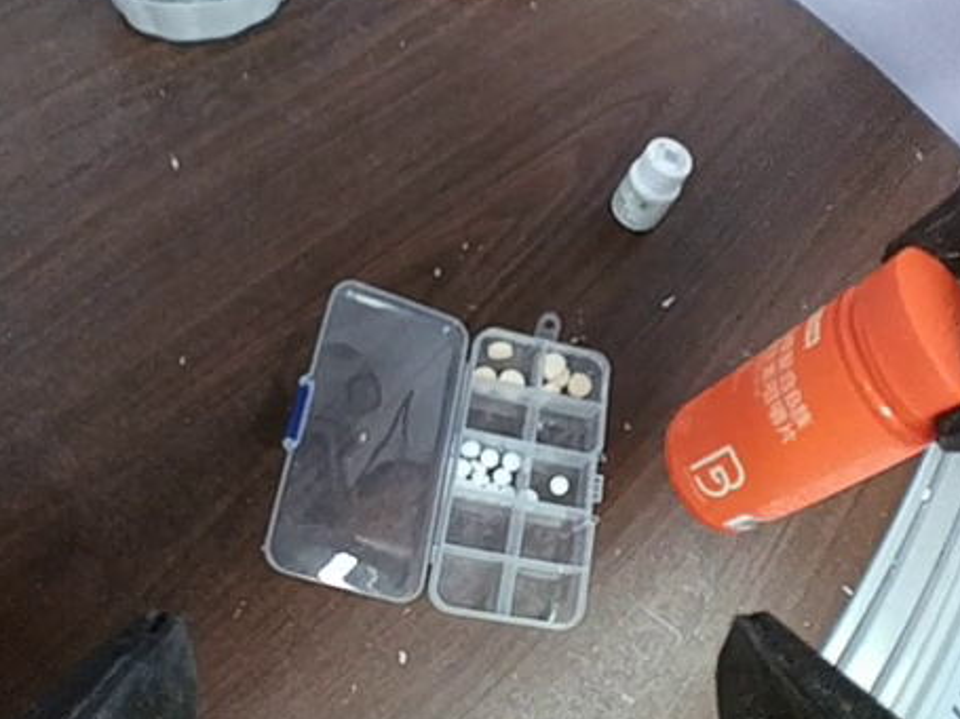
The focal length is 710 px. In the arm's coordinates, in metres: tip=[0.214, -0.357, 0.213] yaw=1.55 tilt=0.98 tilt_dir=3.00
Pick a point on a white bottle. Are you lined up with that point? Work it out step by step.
White bottle: at (655, 178)
Spot straight below the gripper: (373, 671)
Gap right in the picture ≈ 0.126 m
Gap up in the picture ≈ 0.229 m
Picture right, in the arm's axes = (cos(yaw), sin(yaw)) = (cos(1.55), sin(1.55)) = (0.021, 1.000)
Picture up, in the arm's axes = (-sin(yaw), cos(yaw)) = (-1.000, 0.021)
Move = gap right × picture right + gap up × picture up = 0.126 × (0.021, 1.000) + 0.229 × (-1.000, 0.021) = (-0.226, 0.131) m
Goal = tip + move = (0.214, -0.357) + (-0.226, 0.131) = (-0.012, -0.226) m
Length of the move = √((-0.226)² + 0.131²) = 0.261 m
Lined up (within 0.02 m)? 0.261 ≥ 0.02, so no
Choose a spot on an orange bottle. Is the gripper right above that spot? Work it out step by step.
Orange bottle: at (838, 403)
Spot straight below the gripper: (373, 671)
Gap right in the picture ≈ 0.110 m
Gap up in the picture ≈ 0.060 m
Picture right, in the arm's axes = (cos(yaw), sin(yaw)) = (cos(1.55), sin(1.55)) = (0.021, 1.000)
Picture up, in the arm's axes = (-sin(yaw), cos(yaw)) = (-1.000, 0.021)
Move = gap right × picture right + gap up × picture up = 0.110 × (0.021, 1.000) + 0.060 × (-1.000, 0.021) = (-0.058, 0.111) m
Goal = tip + move = (0.214, -0.357) + (-0.058, 0.111) = (0.156, -0.246) m
Length of the move = √((-0.058)² + 0.111²) = 0.125 m
Lined up (within 0.02 m)? 0.125 ≥ 0.02, so no
